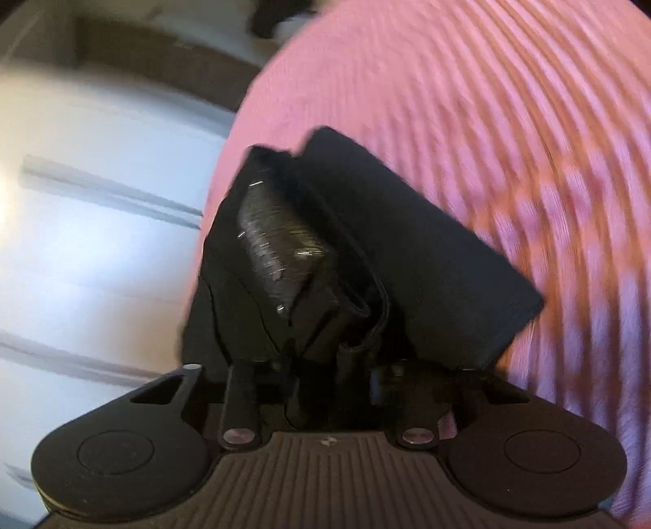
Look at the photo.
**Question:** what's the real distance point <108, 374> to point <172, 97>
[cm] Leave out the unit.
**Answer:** 256.9

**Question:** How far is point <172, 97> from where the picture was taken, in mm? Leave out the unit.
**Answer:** 2311

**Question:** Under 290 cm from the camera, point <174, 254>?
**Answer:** yes

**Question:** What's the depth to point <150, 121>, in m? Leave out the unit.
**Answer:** 1.173

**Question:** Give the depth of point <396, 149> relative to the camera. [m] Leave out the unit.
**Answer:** 0.185

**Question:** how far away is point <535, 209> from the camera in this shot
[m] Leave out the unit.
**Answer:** 0.105

